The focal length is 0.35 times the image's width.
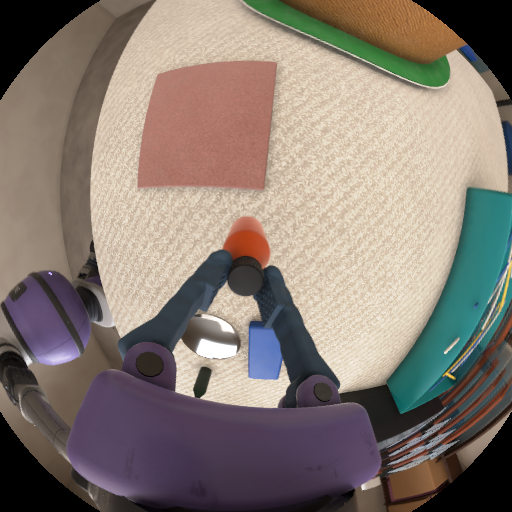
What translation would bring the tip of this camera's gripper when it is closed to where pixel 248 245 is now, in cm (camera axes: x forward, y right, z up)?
(0.6, 0.4, 2.2)

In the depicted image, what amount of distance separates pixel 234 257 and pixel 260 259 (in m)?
0.02

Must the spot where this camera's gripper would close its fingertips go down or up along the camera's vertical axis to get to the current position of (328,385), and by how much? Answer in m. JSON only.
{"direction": "down", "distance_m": 0.039}

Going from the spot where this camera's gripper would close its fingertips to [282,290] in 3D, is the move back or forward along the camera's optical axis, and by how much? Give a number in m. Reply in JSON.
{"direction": "back", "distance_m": 0.020}

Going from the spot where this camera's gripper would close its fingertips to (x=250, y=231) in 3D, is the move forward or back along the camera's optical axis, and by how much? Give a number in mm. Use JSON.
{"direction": "forward", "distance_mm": 18}

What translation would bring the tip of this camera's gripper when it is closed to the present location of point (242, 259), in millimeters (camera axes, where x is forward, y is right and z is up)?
(-16, 1, 12)

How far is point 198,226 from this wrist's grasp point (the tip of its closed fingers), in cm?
23.7

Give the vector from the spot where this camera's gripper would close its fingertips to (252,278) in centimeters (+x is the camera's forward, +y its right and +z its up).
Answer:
(-2.1, 0.7, 0.0)

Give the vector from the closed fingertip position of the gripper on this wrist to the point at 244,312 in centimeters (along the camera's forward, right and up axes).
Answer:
(25.9, -1.7, -11.4)

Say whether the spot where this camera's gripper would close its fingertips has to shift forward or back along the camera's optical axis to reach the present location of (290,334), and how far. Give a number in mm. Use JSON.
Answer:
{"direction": "back", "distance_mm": 47}

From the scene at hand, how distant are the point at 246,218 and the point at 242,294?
0.394 feet

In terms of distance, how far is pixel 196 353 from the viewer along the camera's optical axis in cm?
44.8

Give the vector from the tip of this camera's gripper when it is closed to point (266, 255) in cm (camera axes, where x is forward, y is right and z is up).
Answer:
(1.7, 1.8, 1.4)

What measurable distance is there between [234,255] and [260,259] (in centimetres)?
2.1

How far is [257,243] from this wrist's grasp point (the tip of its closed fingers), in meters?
0.03

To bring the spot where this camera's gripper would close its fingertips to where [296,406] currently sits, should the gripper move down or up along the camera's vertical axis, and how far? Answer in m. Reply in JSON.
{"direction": "down", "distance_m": 0.046}

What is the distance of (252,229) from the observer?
0.16 metres

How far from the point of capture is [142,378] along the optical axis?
0.04 metres

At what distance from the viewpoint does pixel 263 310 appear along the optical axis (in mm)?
114

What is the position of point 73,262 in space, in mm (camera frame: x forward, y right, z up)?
(1267, -2024, -72)
